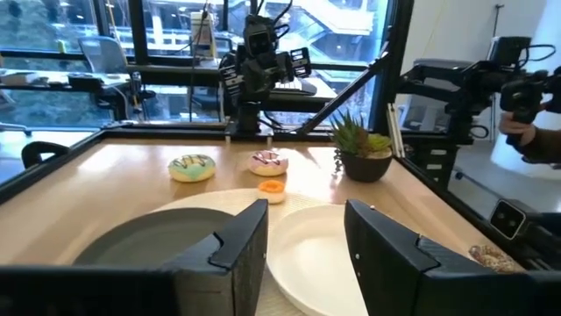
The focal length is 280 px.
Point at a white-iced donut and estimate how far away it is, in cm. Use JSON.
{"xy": [267, 163], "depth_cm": 55.5}
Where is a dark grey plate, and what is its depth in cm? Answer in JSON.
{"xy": [145, 241], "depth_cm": 35.0}
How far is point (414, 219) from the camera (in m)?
0.443
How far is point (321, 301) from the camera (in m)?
0.284
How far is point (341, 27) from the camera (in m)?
3.242
